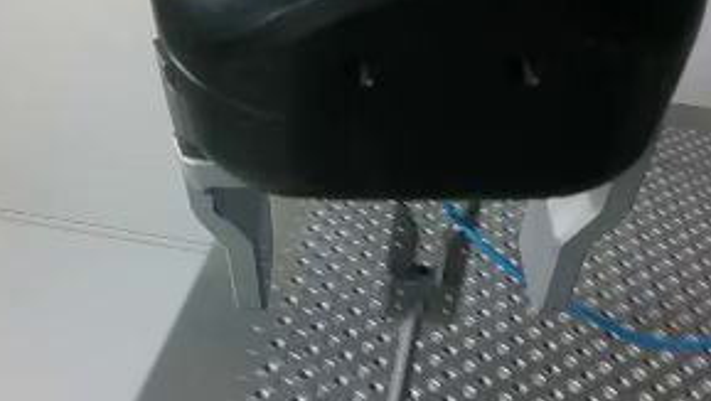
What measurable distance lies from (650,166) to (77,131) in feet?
3.79

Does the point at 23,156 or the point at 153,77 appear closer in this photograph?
the point at 153,77

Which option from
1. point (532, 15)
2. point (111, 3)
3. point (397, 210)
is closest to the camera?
point (532, 15)

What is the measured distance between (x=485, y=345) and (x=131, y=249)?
1290 millimetres

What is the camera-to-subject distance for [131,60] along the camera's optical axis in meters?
1.38

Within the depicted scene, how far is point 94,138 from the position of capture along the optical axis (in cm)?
148.7

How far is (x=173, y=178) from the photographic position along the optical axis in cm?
151.8

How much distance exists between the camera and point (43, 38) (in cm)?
138.0

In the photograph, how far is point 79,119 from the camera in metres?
1.47

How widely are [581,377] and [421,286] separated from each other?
189 mm

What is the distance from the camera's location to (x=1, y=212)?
162.5cm

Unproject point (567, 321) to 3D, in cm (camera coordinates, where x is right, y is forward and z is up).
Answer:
(13.5, 47.6, -7.7)

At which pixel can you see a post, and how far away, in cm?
[399, 387], 33.1 cm

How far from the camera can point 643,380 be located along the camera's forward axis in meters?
0.44

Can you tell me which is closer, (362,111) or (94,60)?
(362,111)

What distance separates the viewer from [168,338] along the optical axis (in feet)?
1.38

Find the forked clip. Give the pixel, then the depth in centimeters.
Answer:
(417, 279), 29.2 centimeters

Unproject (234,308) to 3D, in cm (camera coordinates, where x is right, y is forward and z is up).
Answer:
(-7.3, 45.0, -6.6)

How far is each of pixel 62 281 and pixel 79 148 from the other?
0.887 ft
